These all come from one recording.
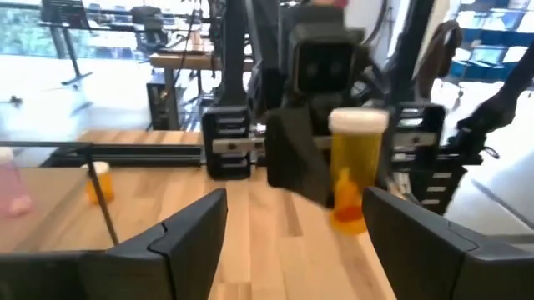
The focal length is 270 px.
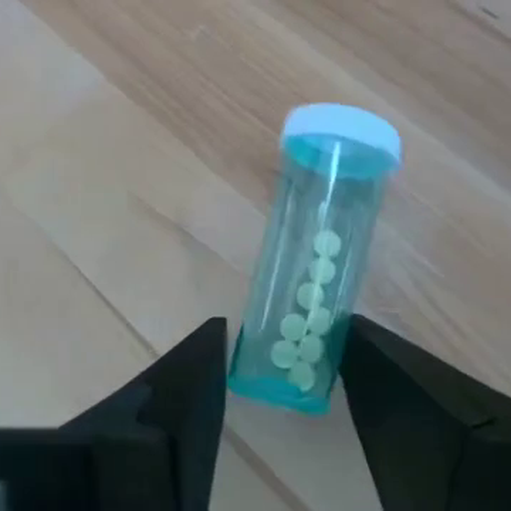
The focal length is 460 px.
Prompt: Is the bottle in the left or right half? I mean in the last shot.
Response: Right.

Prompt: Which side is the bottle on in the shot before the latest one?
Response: Left.

